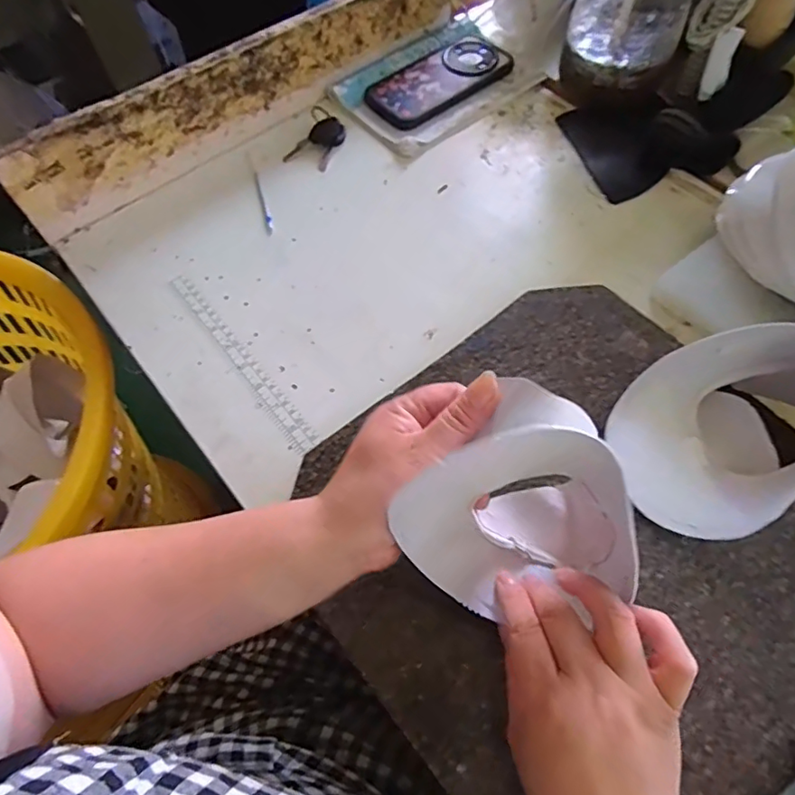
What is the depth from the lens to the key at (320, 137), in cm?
58.3
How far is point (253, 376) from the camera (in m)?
0.47
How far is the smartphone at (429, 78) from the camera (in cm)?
62.2
